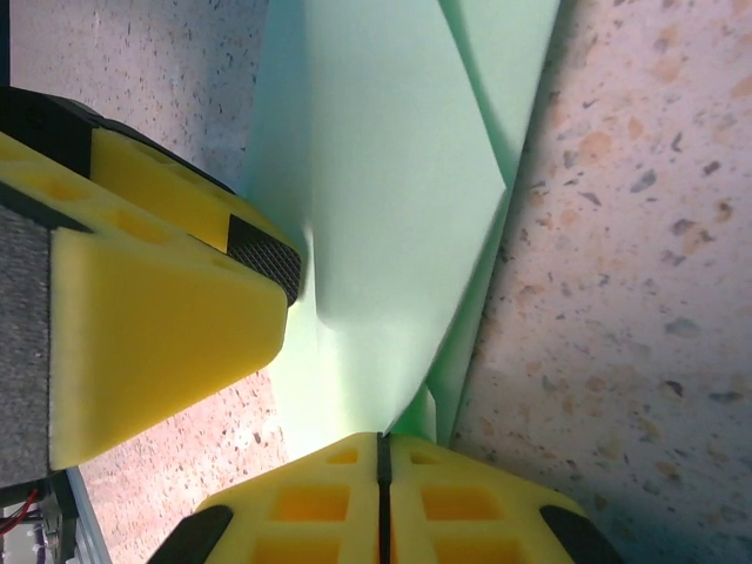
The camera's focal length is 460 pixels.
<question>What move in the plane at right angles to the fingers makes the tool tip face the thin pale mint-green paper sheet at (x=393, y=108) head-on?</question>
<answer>0.002 m to the right and 0.063 m up</answer>
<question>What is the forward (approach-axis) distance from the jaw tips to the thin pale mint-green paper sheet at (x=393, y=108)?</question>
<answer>~0.030 m</answer>
